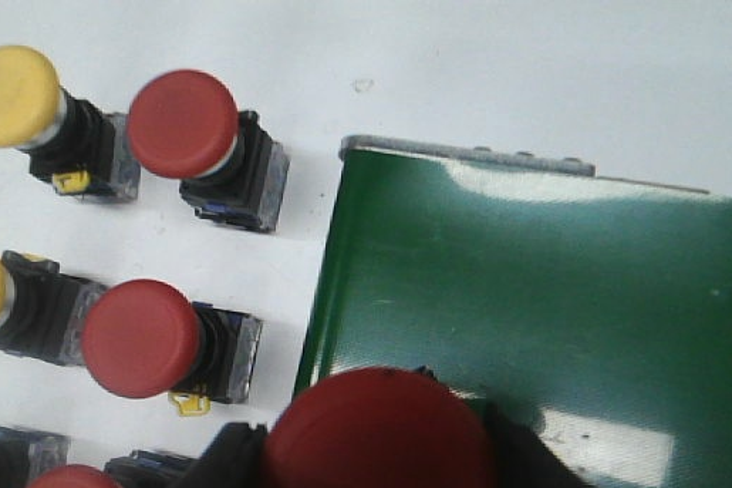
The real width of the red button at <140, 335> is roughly 38 millimetres.
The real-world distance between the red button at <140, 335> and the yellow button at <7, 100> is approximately 97 millimetres.
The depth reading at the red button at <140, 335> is 219 millimetres.
